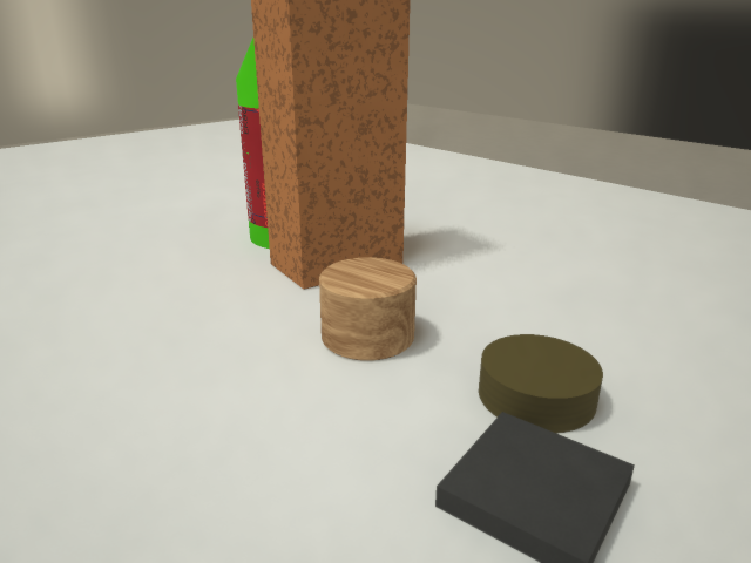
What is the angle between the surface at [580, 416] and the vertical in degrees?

0 degrees

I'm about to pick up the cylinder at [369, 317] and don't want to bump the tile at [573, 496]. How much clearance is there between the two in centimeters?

6.4 centimetres

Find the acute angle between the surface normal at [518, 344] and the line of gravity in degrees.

0 degrees

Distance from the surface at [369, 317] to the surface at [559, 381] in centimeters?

8.3 centimetres

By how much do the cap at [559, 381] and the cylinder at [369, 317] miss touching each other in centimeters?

3.9 centimetres

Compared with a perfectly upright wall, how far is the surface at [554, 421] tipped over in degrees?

0 degrees

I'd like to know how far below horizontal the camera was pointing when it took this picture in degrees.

24 degrees

